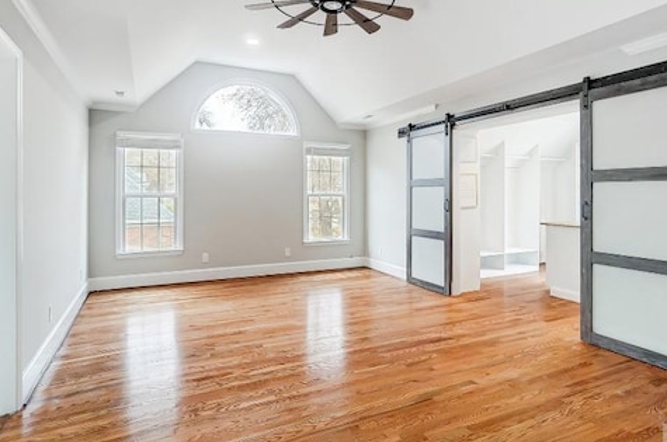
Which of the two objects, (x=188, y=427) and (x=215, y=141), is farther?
(x=215, y=141)

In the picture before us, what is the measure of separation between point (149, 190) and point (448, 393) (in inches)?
203

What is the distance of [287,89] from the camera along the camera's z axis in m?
6.96

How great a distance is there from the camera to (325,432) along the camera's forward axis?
7.76ft

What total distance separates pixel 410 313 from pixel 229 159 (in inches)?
147

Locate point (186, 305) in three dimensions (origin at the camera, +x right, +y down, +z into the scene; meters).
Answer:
(-1.74, 0.99, 5.22)

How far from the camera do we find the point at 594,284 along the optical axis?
11.8 feet

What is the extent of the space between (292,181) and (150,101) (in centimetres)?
239

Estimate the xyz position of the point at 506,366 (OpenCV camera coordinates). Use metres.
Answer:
(1.30, 1.09, 3.16)

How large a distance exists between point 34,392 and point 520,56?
447cm

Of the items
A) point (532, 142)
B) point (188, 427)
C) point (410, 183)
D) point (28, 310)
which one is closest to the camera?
point (188, 427)

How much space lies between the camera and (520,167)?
780 cm

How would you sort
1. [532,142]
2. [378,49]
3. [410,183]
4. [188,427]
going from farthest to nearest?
1. [532,142]
2. [410,183]
3. [378,49]
4. [188,427]

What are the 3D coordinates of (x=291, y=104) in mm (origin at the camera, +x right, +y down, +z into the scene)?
(-683, -1930, 7019)

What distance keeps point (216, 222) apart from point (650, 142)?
18.2 ft

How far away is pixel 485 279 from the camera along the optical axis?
643 centimetres

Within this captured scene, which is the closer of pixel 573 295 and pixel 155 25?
pixel 155 25

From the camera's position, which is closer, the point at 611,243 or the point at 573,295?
the point at 611,243

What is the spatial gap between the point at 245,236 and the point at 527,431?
5271 mm

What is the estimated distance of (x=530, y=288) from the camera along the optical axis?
230 inches

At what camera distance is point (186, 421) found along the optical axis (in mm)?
2538

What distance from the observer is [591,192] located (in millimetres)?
3579

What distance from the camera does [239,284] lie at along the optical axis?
251 inches
